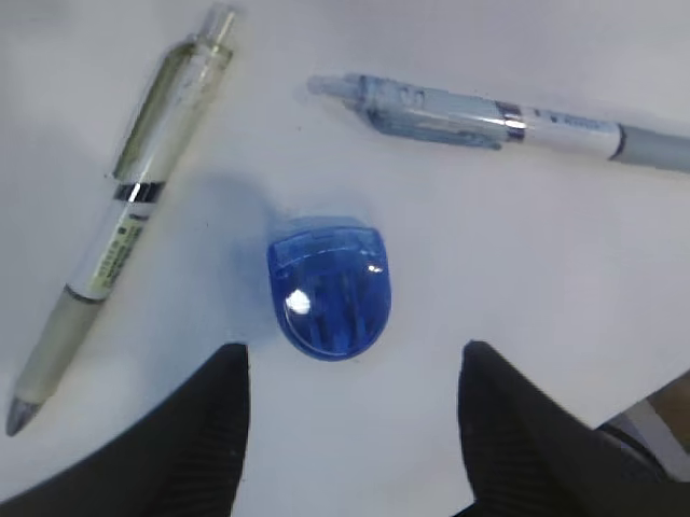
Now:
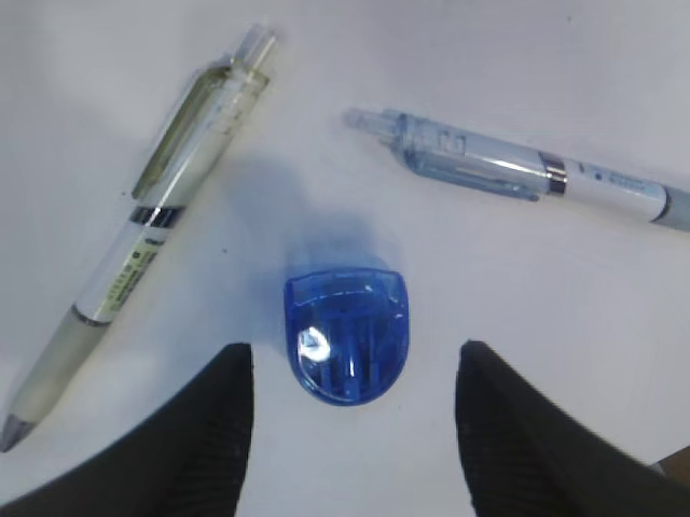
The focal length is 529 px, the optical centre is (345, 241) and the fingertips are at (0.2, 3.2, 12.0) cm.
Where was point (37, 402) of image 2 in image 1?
[40, 383]
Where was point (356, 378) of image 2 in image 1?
[344, 333]
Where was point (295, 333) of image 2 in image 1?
[281, 293]
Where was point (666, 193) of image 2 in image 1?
[621, 130]
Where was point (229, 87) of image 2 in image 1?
[195, 63]
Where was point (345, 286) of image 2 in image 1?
[325, 244]
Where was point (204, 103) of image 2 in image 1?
[173, 80]
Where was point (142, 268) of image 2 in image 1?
[130, 244]
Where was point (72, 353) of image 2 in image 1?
[70, 332]
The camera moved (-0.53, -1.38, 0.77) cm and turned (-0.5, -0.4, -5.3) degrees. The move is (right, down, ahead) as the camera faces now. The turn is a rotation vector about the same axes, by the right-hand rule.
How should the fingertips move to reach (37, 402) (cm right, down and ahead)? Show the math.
Same point in image 1: (40, 383)
Lens distortion: small
Without the rotation = (40, 383) rotated by (0.5, 0.4, 5.3) degrees = (34, 349)
Shift in y = 349 - 402 = -53 px
Pixels from centre = 349 - 241 = 108 px
Depth = (focal length × move down - pixels from centre × move ahead) / shift = (529 × (-1.38) - 108 × 0.77) / (-53) = (-730.02 - 83.16) / (-53) = -813.18 / (-53) = 15.3 cm
Right of the camera = (x - centre x) × depth / focal length = (37 - 345) × 15.3 / 529 = -8.9 cm
Down from the camera = (y - centre y) × depth / focal length = (402 - 241) × 15.3 / 529 = 4.7 cm
Offset = (right, down, depth) - fingertips = (-8.9, 4.7, 15.3) - (0.2, 3.2, 12.0) = (-9.1, 1.5, 3.3) cm
Between the fingers? no
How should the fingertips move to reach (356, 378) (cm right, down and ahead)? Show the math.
Same point in image 1: (344, 333)
Lens distortion: small
Without the rotation = (344, 333) rotated by (0.5, 0.4, 5.3) degrees = (339, 328)
Shift in y = 328 - 378 = -50 px
Pixels from centre = 328 - 241 = 87 px
Depth = (focal length × move down - pixels from centre × move ahead) / shift = (529 × (-1.38) - 87 × 0.77) / (-50) = (-730.02 - 66.99) / (-50) = -797.01 / (-50) = 15.9 cm
Right of the camera = (x - centre x) × depth / focal length = (356 - 345) × 15.9 / 529 = 0.3 cm
Down from the camera = (y - centre y) × depth / focal length = (378 - 241) × 15.9 / 529 = 4.1 cm
Offset = (right, down, depth) - fingertips = (0.3, 4.1, 15.9) - (0.2, 3.2, 12.0) = (0.1, 0.9, 3.9) cm
Between the fingers? no
